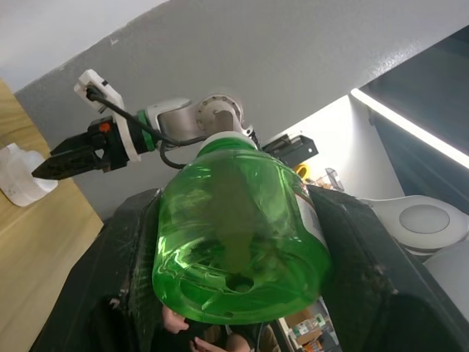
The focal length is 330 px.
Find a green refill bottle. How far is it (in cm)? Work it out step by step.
Pixel: (242, 257)
Endpoints: (159, 221), (322, 238)
Apparent span = √((322 − 159)² + (238 − 221)²) = 164 px
Actual span ≈ 3.7 cm
Distance from the camera = focal length × actual span / apparent span = 330 × 3.7 / 164 = 7.4 cm
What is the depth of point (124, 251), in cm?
6.6
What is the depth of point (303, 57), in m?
0.81
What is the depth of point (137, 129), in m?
0.37
